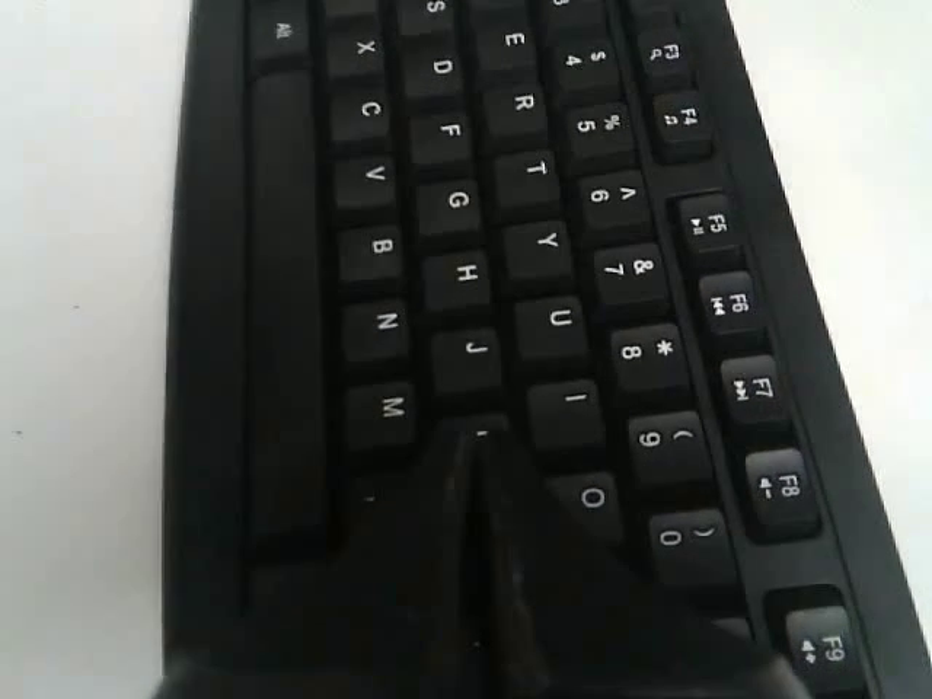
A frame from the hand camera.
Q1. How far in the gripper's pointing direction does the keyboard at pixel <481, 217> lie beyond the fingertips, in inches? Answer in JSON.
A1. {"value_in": 2.5}

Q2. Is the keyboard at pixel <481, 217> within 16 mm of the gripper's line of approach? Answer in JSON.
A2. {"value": false}

